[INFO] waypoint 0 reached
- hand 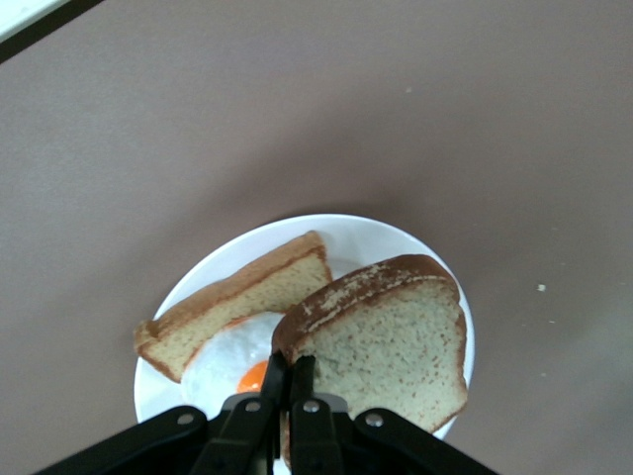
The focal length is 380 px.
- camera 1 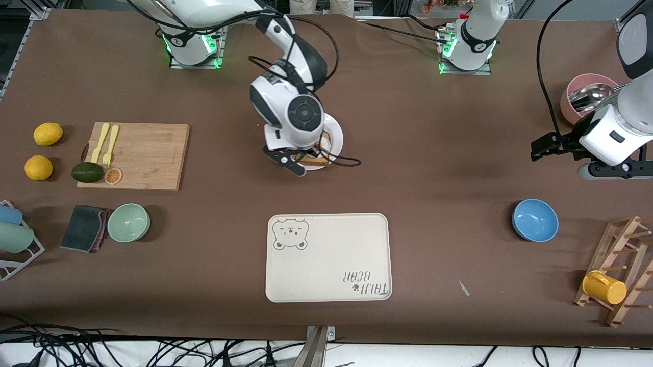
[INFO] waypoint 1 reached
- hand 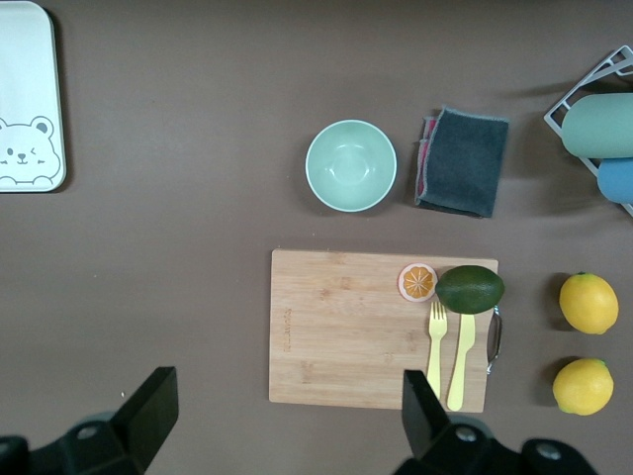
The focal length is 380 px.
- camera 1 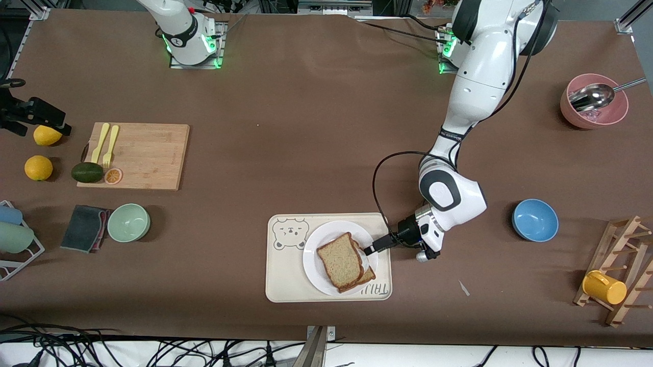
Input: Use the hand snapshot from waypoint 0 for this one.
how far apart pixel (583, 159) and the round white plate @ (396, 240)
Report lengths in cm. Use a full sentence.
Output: Measured in 3D, the distance from pixel (583, 159) to the round white plate @ (396, 240) is 18.0 cm.
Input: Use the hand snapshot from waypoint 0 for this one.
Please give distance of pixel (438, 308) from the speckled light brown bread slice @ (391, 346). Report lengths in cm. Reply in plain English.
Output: Straight-line distance, pixel (438, 308) to the speckled light brown bread slice @ (391, 346): 2.8 cm.
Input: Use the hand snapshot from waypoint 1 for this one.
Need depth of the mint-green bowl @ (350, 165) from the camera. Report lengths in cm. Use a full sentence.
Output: From the lens, the mint-green bowl @ (350, 165) is about 54.8 cm away.
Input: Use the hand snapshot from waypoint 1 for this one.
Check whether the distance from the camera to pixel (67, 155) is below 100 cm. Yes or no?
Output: yes
